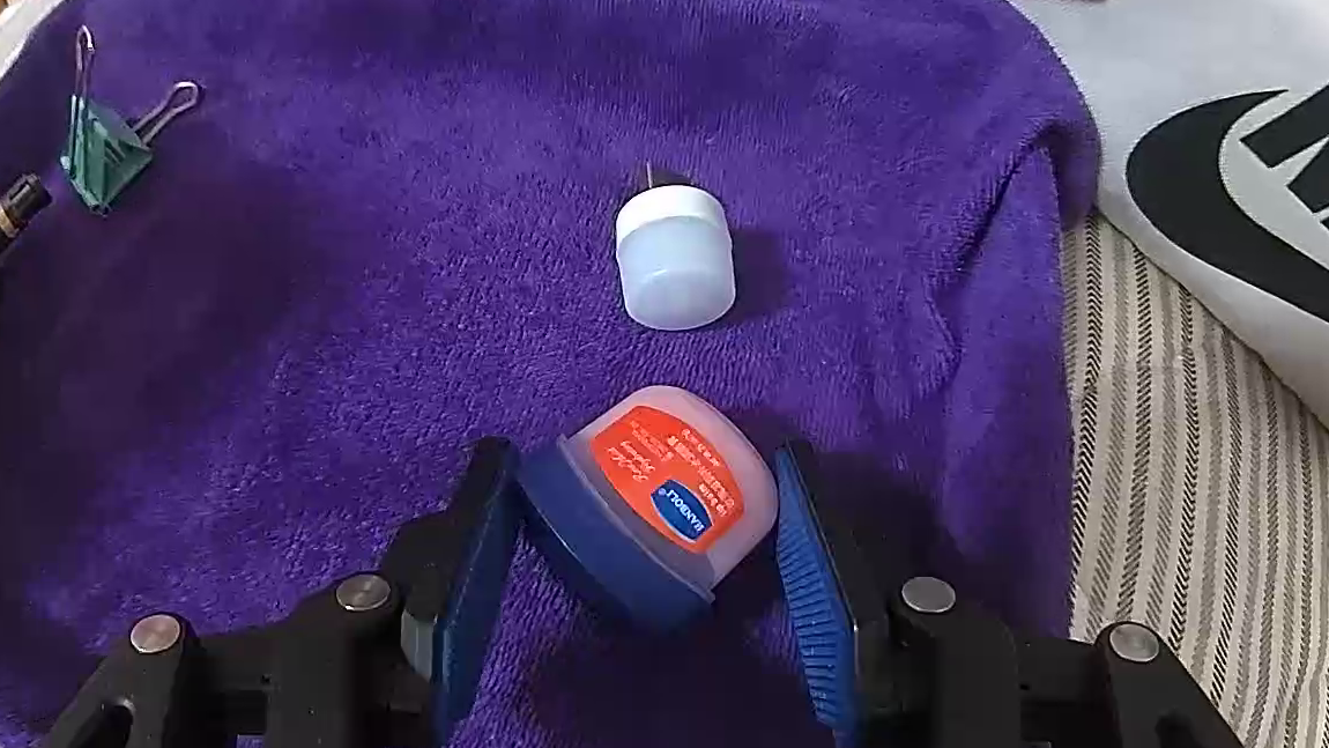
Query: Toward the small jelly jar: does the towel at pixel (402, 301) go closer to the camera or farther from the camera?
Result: Closer
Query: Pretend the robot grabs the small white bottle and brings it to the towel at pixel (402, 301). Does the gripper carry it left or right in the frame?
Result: Left
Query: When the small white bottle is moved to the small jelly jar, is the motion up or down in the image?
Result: Down
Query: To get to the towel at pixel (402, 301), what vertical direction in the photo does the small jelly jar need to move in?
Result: Up
